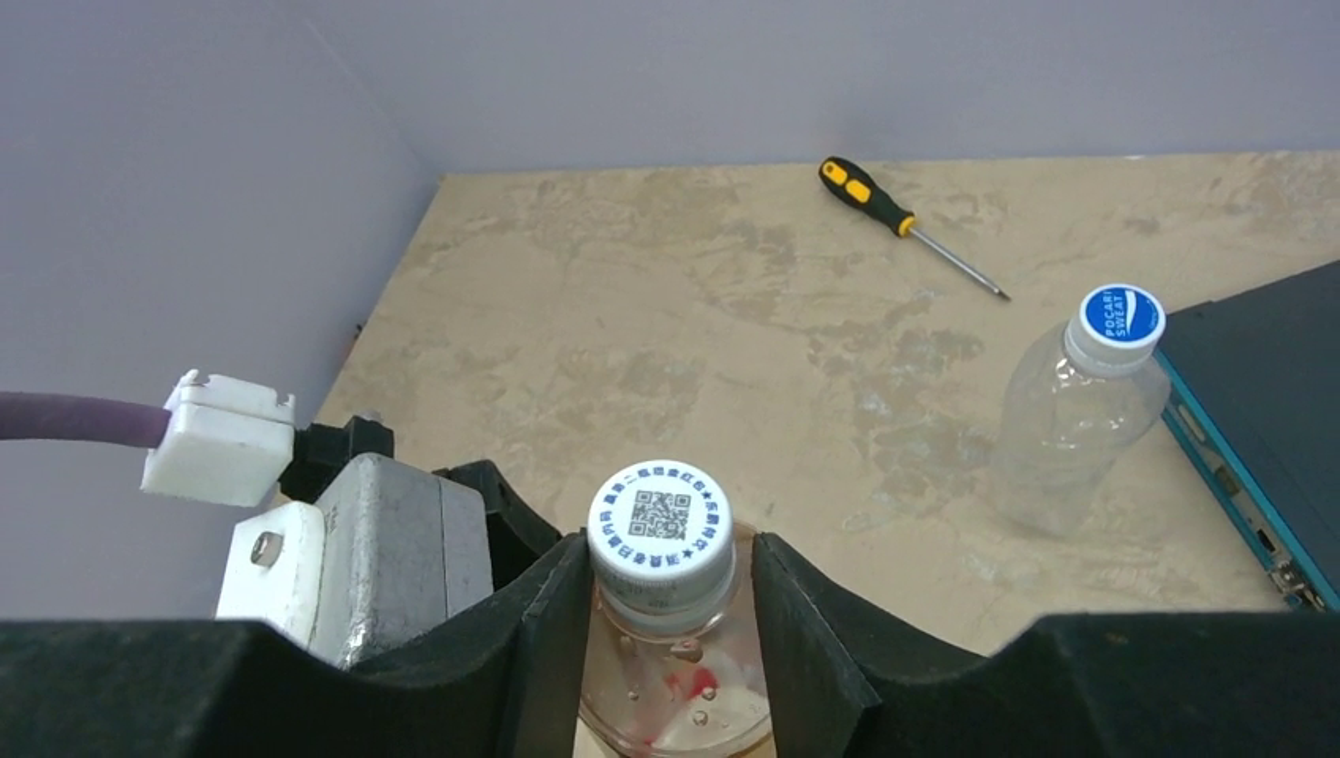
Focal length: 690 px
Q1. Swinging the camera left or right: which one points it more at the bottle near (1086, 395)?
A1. Right.

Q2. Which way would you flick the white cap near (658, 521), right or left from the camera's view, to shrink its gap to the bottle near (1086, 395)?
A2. Right.

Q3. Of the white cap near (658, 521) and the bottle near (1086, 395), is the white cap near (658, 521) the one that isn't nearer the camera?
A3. No.

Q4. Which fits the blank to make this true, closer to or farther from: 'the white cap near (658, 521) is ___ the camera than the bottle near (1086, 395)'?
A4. Closer to.

